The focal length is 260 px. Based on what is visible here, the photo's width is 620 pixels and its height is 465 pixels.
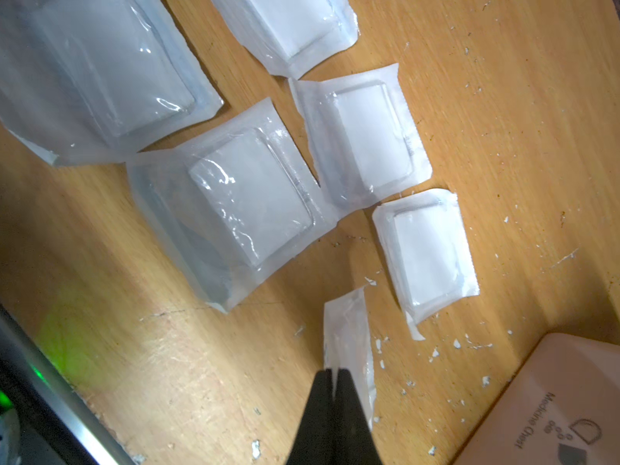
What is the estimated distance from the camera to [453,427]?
0.226 metres

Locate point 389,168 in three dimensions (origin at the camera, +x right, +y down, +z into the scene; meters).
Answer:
(0.068, -0.051, 0.217)

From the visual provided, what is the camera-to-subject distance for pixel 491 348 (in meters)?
0.243

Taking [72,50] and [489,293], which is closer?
[72,50]

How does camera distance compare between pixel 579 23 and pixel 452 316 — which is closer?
pixel 452 316

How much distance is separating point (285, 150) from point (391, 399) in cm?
20.5

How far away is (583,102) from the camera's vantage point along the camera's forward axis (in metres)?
0.301

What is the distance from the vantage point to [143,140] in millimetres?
170

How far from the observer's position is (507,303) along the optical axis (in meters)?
0.251

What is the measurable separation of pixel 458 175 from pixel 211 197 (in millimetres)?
221

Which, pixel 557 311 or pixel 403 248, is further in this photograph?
pixel 557 311

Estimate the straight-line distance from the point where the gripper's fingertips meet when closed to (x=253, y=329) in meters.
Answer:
0.102

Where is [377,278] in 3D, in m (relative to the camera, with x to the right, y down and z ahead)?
(0.057, 0.036, 0.214)

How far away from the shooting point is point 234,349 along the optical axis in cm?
18.0

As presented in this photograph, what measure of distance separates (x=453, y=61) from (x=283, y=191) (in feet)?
0.704

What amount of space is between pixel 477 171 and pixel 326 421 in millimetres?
266

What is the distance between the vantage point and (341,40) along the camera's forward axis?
21.3 centimetres

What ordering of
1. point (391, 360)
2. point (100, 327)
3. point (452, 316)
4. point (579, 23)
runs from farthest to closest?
point (579, 23)
point (452, 316)
point (391, 360)
point (100, 327)

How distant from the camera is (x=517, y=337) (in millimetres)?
252

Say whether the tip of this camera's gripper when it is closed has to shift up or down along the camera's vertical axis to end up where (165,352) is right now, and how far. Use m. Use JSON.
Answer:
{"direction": "down", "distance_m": 0.019}

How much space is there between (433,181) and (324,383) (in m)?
0.211

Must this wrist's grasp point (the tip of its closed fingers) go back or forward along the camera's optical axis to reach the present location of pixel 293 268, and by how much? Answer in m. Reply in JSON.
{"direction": "forward", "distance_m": 0.100}

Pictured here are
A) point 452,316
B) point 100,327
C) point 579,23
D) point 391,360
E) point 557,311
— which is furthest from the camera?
point 579,23

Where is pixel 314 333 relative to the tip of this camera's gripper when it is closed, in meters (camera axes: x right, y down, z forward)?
(-0.002, 0.020, 0.101)

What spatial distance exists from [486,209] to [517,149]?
79mm

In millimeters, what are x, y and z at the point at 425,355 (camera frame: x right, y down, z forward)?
(103, 102, 222)

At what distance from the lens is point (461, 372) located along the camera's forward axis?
232 mm
